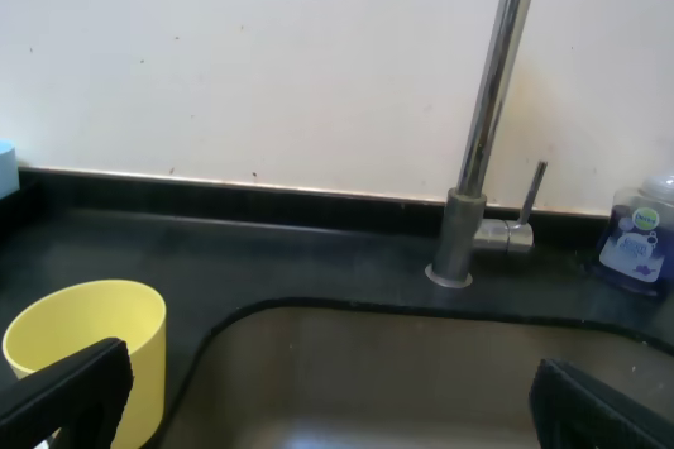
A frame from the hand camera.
(1) To keep a tool well away from the faucet, on which side of the soap bottle at (656,221) should it wait, left or right in the image?
Solution: right
(2) Suppose I rotate this shot 90° clockwise to make it portrait. Will the faucet sit lower or higher in the frame than the soap bottle at (656,221)?
Solution: higher
(3) Which way, left or right, should you tell someone standing behind the camera and facing the same way to turn so the yellow cup is straight ahead?
Solution: left
(4) Would it be a mistake to say the soap bottle at (656,221) is farther from the camera than the yellow cup?
Solution: no
(5) In the camera's view, would moving the gripper a little to the left bring it sideways nearer to the yellow cup?
Solution: yes
